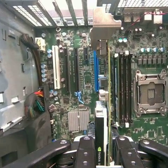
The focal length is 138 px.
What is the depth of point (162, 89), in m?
0.29
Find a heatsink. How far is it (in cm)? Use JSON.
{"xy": [78, 120], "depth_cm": 29.3}
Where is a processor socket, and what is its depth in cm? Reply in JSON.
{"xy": [151, 92], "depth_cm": 29.5}
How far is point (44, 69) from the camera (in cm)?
27.9
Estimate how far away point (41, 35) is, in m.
0.28
